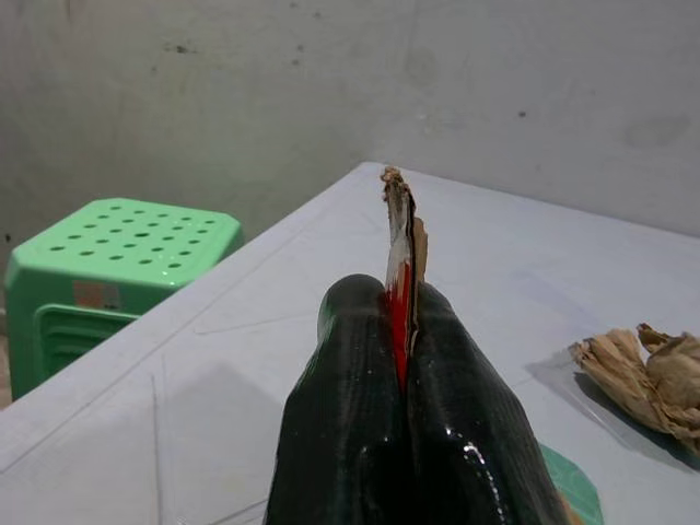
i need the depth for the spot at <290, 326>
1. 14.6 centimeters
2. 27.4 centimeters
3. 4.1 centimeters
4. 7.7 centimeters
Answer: 2. 27.4 centimeters
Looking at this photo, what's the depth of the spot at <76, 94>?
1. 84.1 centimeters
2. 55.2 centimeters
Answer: 1. 84.1 centimeters
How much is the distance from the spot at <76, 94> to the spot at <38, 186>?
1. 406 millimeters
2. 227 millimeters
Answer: 2. 227 millimeters
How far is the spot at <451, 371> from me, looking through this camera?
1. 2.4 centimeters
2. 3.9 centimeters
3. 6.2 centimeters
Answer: 3. 6.2 centimeters
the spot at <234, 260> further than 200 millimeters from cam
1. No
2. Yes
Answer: 2. Yes
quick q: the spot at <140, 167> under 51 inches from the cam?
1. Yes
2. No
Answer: 1. Yes
